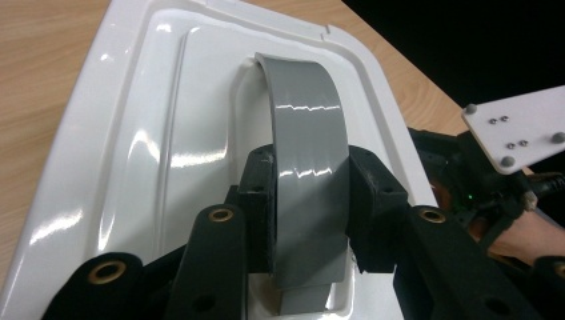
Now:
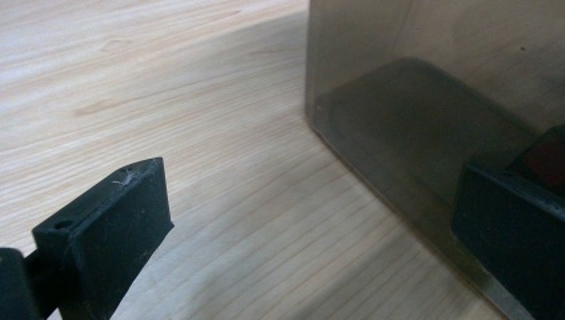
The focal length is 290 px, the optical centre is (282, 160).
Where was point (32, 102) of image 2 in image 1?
[27, 164]
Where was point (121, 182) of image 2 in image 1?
on the gripper
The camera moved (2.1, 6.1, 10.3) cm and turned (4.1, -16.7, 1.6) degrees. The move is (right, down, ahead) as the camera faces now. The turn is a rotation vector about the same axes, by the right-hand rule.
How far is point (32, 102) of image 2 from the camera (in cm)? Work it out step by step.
In image 1: (27, 164)
Lens distortion: small
With the camera's turn undone = (27, 164) rotated by (-4.1, 16.7, -1.6) degrees = (149, 187)
Parallax in x = 149 - 32 = 117 px
Pixels from centre = 149 - 282 = -133 px
Depth = (focal length · move right - pixels from centre · move ahead) / parallax = (290 · 2.1 - (-133) · 10.3) / 117 = (609 - (-1369.9)) / 117 = 1978.9 / 117 = 16.9 cm
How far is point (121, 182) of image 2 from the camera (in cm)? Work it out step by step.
In image 1: it moves with the camera, so can't triangulate
Depth ≈ 7.3 cm
